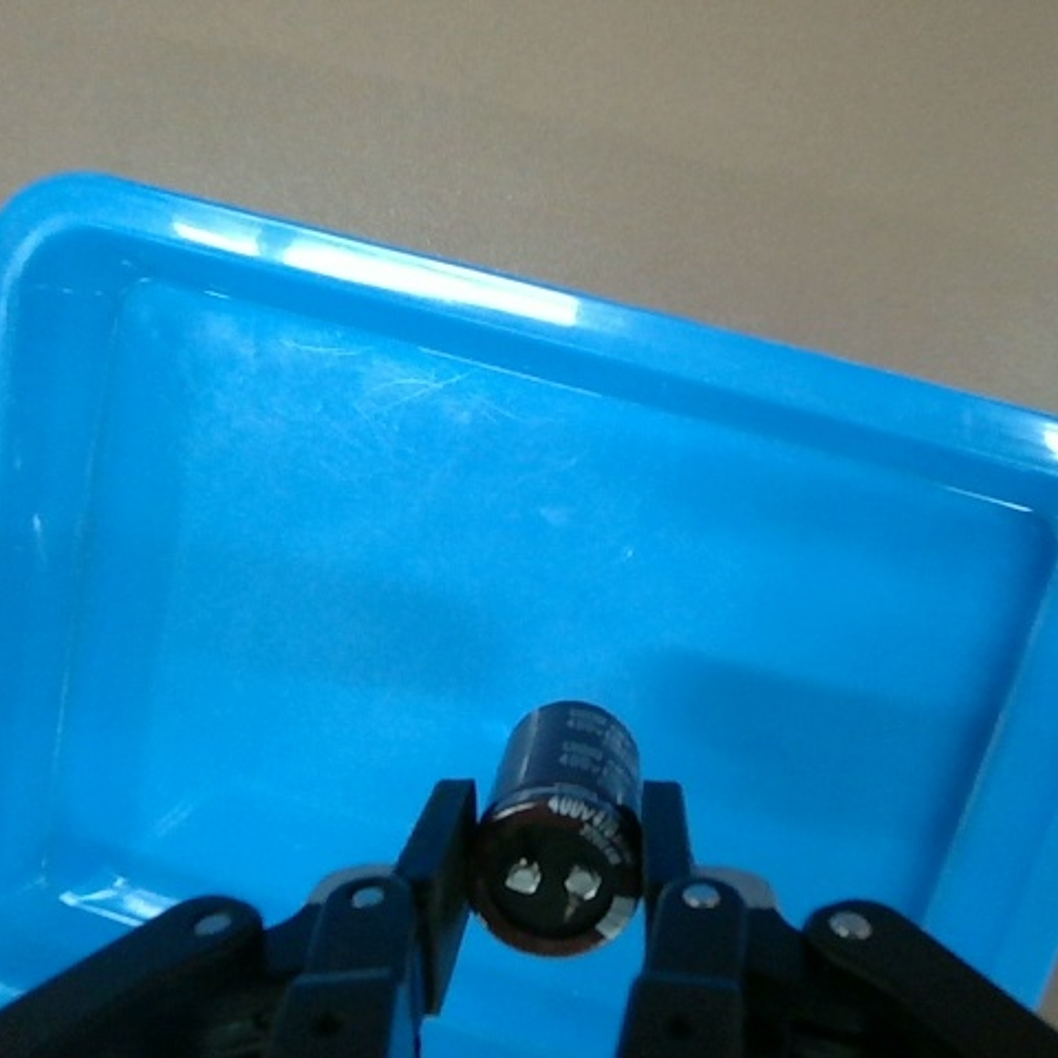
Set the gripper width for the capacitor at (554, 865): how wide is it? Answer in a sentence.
The estimated width of the capacitor at (554, 865) is 2.7 centimeters.
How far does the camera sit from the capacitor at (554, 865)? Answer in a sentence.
The range from the camera to the capacitor at (554, 865) is 14.2 centimeters.
